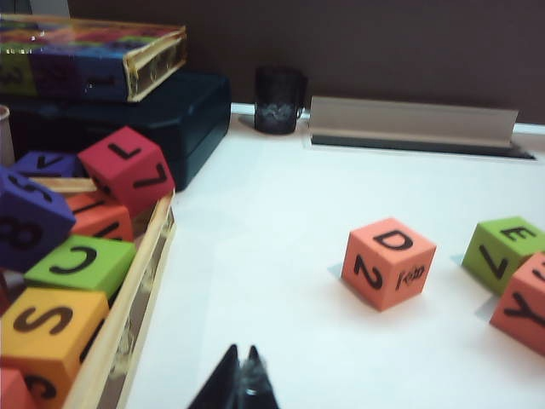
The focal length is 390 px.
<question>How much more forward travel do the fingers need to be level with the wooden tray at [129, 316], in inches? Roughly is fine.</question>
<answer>about 5in</answer>
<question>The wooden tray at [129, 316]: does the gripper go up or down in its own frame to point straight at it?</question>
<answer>down</answer>
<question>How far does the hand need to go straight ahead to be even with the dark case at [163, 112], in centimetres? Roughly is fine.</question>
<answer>about 37cm</answer>
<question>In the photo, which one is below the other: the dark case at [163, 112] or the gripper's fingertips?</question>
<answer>the gripper's fingertips</answer>
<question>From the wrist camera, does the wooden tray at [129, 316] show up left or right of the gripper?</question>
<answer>left</answer>
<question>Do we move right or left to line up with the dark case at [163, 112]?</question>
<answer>left</answer>
